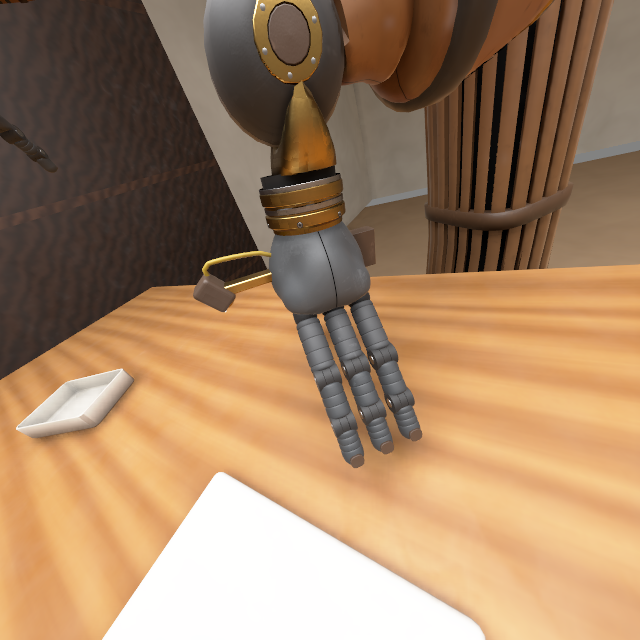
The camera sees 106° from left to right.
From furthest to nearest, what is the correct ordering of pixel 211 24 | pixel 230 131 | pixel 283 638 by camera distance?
1. pixel 230 131
2. pixel 283 638
3. pixel 211 24

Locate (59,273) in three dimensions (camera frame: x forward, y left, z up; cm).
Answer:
(75.0, 81.1, 14.5)

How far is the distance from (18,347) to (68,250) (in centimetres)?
31.5

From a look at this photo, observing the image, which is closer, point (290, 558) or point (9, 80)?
point (290, 558)

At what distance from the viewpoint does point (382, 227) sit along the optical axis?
2888 mm

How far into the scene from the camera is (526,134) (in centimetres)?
39.5

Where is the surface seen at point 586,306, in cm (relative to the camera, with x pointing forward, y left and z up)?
(25.9, -28.7, 1.5)

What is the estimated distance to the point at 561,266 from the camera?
4.658 ft

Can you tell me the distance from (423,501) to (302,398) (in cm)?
14.6

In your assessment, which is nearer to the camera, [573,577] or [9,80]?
[573,577]

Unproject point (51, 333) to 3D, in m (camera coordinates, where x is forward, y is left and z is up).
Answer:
(0.742, 0.827, -0.042)

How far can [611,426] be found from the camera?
173mm

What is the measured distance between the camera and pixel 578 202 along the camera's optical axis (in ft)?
6.40

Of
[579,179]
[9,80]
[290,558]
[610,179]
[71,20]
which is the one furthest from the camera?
[579,179]

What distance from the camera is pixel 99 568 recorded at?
0.20 m

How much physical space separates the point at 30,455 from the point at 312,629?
46.0 centimetres

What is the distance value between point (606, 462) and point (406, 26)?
0.29 metres

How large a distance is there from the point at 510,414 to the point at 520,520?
0.246ft

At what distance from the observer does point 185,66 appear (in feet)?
4.72

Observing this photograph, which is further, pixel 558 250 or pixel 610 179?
pixel 610 179

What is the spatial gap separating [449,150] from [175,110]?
1.14 meters

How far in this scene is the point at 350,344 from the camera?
0.18 meters

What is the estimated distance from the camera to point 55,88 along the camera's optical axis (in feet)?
2.38
